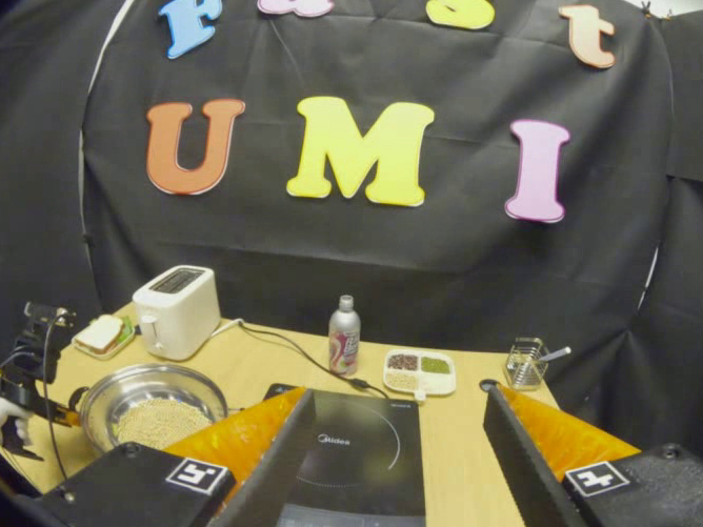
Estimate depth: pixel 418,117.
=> ~78.7 cm
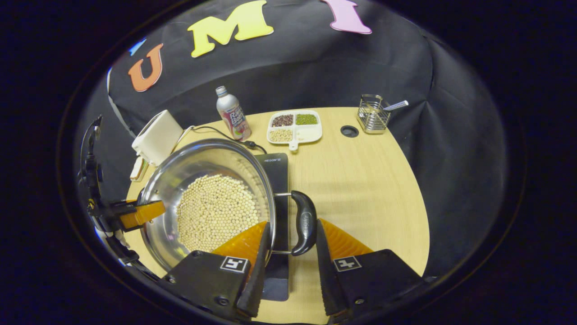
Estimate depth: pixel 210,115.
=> ~61.8 cm
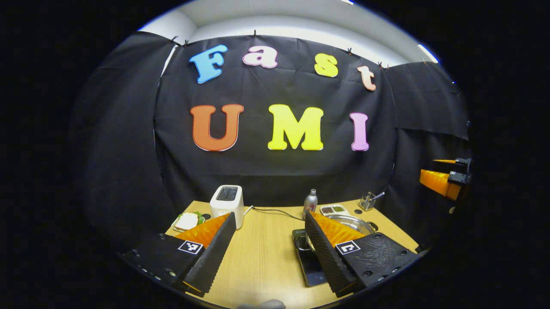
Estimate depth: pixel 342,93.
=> ~72.2 cm
